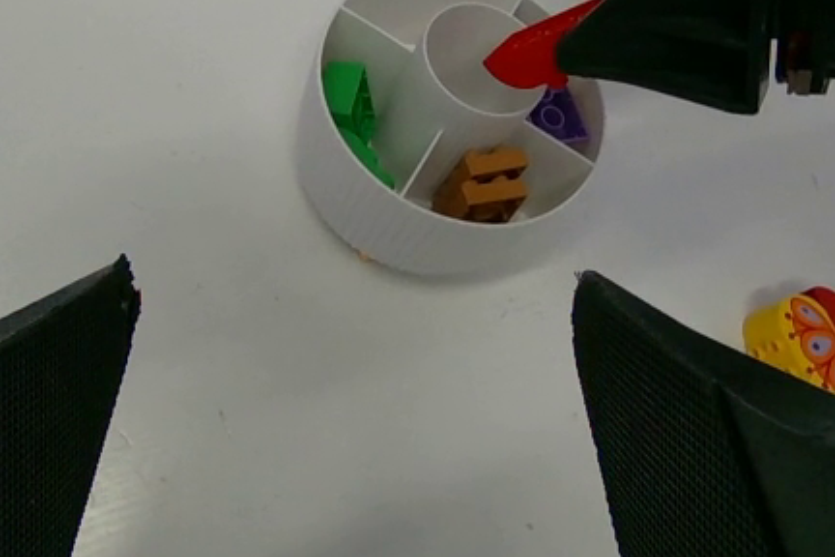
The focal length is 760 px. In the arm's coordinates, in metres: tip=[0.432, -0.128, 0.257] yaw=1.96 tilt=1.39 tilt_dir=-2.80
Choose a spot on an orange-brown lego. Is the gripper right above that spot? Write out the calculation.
Orange-brown lego: pixel (484, 182)
Where the gripper would land: (238, 464)
Gap right in the image ~ 0.097 m
Gap up in the image ~ 0.122 m
Image right, in the arm's axes = (cos(yaw), sin(yaw)) = (cos(1.96), sin(1.96)) = (-0.379, 0.925)
Image up, in the arm's axes = (-sin(yaw), cos(yaw)) = (-0.925, -0.379)
Move = gap right * image right + gap up * image up = 0.097 * (-0.379, 0.925) + 0.122 * (-0.925, -0.379) = (-0.150, 0.043) m
New position = tip + move = (0.432, -0.128) + (-0.150, 0.043) = (0.282, -0.085) m
Length of the move = sqrt((-0.150)**2 + 0.043**2) = 0.156 m
Lined up (within 0.02 m)? 0.156 >= 0.02, so no
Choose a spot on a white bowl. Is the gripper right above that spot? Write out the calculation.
White bowl: pixel (401, 229)
Where the gripper would land: (238, 464)
Gap right in the image ~ 0.059 m
Gap up in the image ~ 0.098 m
Image right, in the arm's axes = (cos(yaw), sin(yaw)) = (cos(1.96), sin(1.96)) = (-0.379, 0.925)
Image up, in the arm's axes = (-sin(yaw), cos(yaw)) = (-0.925, -0.379)
Move = gap right * image right + gap up * image up = 0.059 * (-0.379, 0.925) + 0.098 * (-0.925, -0.379) = (-0.113, 0.017) m
New position = tip + move = (0.432, -0.128) + (-0.113, 0.017) = (0.319, -0.111) m
Length of the move = sqrt((-0.113)**2 + 0.017**2) = 0.114 m
Lined up (within 0.02 m)? 0.114 >= 0.02, so no
